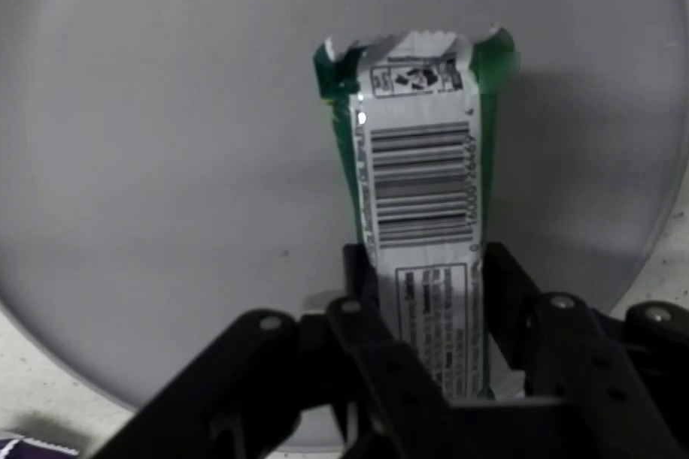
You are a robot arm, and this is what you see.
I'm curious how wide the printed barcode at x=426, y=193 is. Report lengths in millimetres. 25mm
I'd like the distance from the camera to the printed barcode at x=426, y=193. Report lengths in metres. 0.14m
